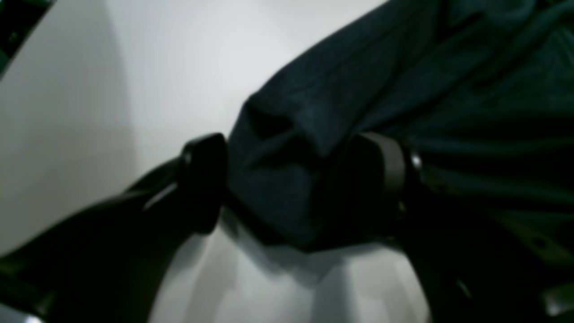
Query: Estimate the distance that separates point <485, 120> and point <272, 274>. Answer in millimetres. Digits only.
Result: 139
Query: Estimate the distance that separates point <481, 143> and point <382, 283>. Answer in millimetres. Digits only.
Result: 90
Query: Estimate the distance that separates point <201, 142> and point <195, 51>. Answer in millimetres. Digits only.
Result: 94
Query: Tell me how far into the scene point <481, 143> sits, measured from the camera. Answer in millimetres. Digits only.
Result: 127
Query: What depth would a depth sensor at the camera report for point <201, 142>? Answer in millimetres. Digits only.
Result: 87
